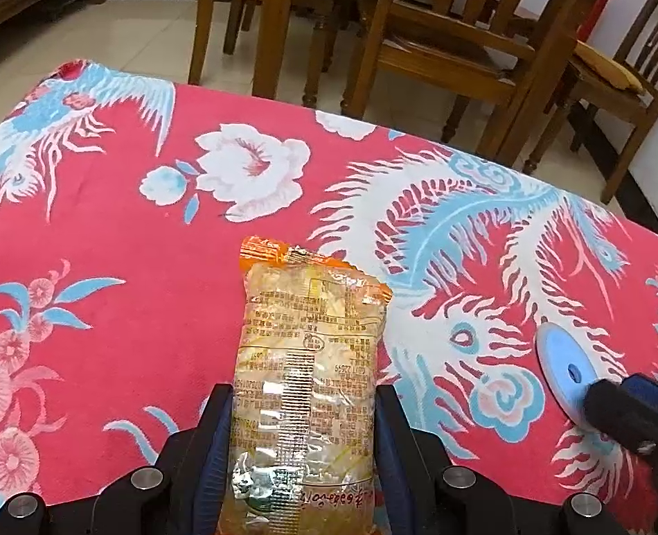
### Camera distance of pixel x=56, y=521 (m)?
0.060 meters

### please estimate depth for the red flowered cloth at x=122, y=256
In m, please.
0.156 meters

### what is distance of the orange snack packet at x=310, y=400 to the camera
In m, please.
0.108 meters

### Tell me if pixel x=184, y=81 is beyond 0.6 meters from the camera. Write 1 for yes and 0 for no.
1

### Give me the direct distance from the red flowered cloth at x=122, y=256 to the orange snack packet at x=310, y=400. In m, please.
0.099 meters

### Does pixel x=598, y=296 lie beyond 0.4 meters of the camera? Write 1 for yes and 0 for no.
0

